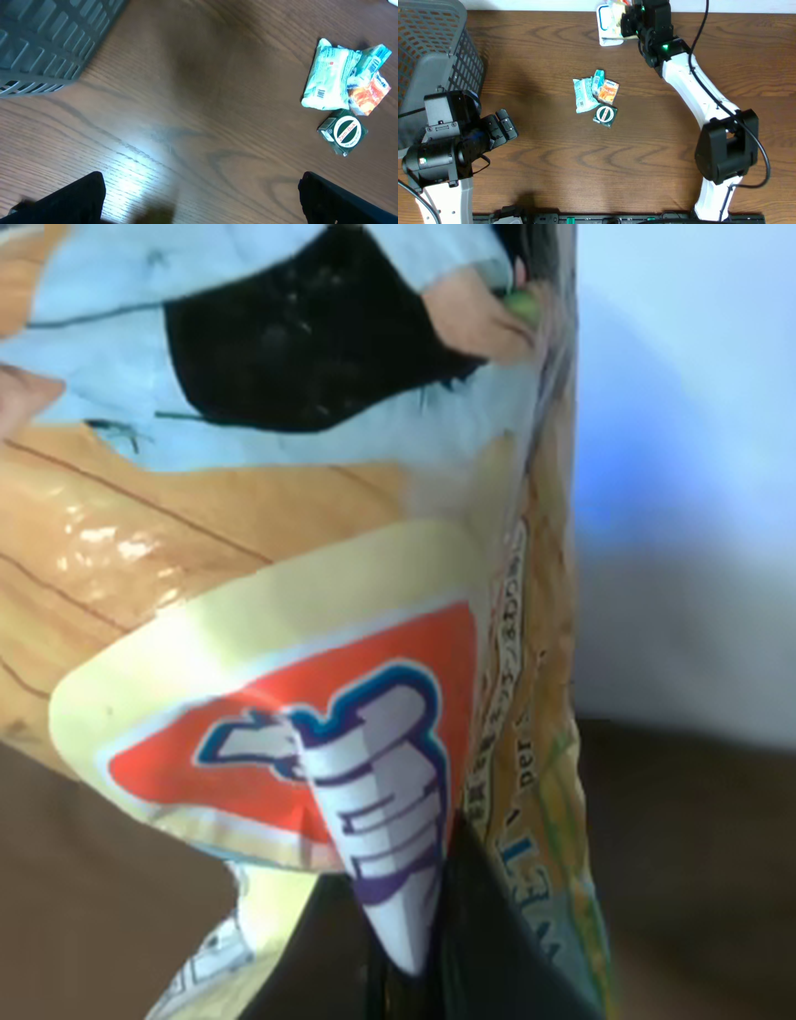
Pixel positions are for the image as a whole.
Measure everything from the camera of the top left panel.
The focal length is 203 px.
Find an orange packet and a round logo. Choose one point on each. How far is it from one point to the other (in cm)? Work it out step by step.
Orange packet: at (368, 93), depth: about 35.1 cm
Round logo: at (343, 132), depth: about 35.3 cm
Offset in the image plane: about 8.0 cm
Depth offset = 35.3 - 35.1 = 0.2 cm
Straight-line distance = sqrt(offset in the image plane^2 + depth offset^2) = sqrt(8.0^2 + 0.2^2) = 8.0 cm
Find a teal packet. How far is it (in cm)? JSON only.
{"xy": [329, 78], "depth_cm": 34.2}
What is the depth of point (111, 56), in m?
0.315
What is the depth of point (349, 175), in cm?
38.3
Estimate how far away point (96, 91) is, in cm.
31.3
